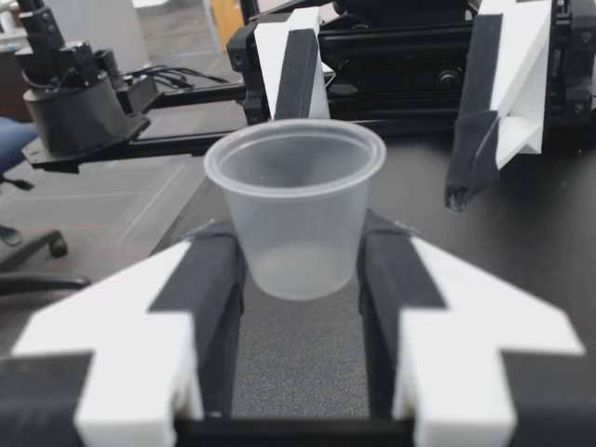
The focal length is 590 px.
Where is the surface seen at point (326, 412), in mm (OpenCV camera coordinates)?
(17, 99, 324)

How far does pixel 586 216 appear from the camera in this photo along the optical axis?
440 millimetres

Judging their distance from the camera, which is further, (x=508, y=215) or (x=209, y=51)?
(x=209, y=51)

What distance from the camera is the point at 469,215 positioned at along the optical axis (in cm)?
47.4

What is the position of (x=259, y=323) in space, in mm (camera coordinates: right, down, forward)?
(-24, 62, 402)

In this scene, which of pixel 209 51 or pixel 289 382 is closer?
pixel 289 382

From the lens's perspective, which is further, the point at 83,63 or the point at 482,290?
the point at 83,63

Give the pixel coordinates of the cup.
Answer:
[295,205]

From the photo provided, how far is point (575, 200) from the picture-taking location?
462 millimetres

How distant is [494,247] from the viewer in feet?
1.41

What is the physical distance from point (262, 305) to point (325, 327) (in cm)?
5.5

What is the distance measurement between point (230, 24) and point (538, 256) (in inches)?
130.76

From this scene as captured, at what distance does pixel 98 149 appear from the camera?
0.68m

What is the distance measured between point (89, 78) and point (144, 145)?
96 millimetres

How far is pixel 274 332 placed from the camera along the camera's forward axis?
392 mm

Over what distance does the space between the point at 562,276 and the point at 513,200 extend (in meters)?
0.11

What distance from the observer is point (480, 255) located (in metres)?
0.42

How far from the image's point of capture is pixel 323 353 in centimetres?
36.6
